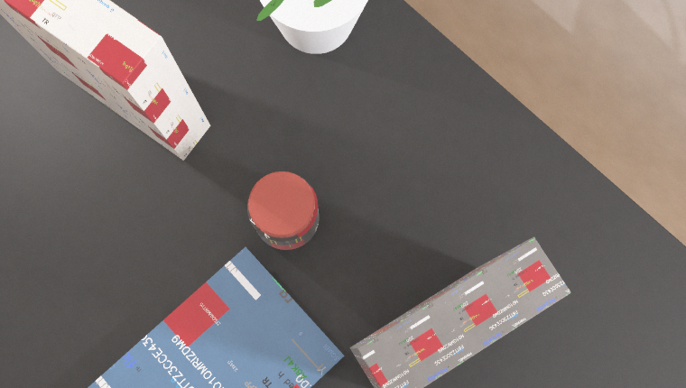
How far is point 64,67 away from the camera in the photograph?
88.9cm

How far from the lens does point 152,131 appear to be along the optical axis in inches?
35.05

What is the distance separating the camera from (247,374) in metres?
0.900

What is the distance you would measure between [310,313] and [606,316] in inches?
13.85

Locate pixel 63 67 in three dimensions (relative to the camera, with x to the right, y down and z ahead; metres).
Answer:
(-0.313, -0.142, 0.895)

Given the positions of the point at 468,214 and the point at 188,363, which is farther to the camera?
the point at 468,214

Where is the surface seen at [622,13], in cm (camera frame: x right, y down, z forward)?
(37.8, -24.5, 107.8)

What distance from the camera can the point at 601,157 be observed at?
1473 millimetres

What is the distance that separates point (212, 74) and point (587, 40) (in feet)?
1.878

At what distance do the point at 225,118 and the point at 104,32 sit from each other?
297mm

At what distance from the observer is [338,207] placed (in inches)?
37.97

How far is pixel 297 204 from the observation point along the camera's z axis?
86.2cm

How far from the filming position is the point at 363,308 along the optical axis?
3.091 feet

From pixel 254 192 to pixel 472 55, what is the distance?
0.813 metres

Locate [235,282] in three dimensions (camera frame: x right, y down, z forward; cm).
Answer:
(-12.4, 10.3, 91.9)

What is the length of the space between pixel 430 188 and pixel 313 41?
0.738 ft

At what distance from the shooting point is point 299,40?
935 millimetres

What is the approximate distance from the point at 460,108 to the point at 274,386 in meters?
0.404

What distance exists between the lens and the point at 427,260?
954 mm
